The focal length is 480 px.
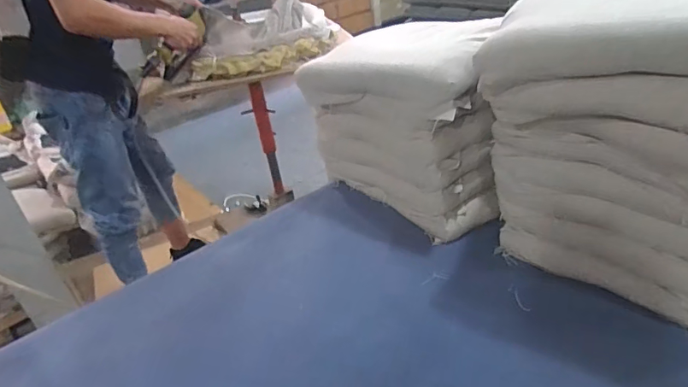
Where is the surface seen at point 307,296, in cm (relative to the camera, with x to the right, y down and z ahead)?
(-7.4, 21.6, 100.0)

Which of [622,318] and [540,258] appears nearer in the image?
[622,318]

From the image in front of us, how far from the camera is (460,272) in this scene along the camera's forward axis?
996 mm

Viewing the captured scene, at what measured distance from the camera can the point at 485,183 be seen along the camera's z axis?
1104 millimetres

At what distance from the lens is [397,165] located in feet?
3.65

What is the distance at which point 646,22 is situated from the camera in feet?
1.96

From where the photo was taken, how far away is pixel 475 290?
943mm

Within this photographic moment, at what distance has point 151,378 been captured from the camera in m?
0.85

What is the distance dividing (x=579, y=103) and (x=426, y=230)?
47.6 centimetres

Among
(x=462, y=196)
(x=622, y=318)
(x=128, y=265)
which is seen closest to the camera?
(x=622, y=318)

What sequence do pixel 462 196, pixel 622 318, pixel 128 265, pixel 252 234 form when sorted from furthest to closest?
pixel 128 265 → pixel 252 234 → pixel 462 196 → pixel 622 318

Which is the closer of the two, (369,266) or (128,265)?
(369,266)

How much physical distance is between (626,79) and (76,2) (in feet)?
3.77

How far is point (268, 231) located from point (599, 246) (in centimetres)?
73.7

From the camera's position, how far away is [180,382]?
32.72 inches

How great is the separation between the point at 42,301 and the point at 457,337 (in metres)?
1.34

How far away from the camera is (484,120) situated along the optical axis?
1033 mm

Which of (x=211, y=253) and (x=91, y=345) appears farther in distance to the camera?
(x=211, y=253)

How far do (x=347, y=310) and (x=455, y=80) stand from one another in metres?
0.49

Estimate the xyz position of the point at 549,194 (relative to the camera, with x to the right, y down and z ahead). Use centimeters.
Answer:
(40.3, 0.2, 92.0)

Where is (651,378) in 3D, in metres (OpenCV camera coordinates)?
(0.460, 0.276, 0.684)

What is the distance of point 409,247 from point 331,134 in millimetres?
375

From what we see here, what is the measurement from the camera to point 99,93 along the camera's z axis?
1.37 metres
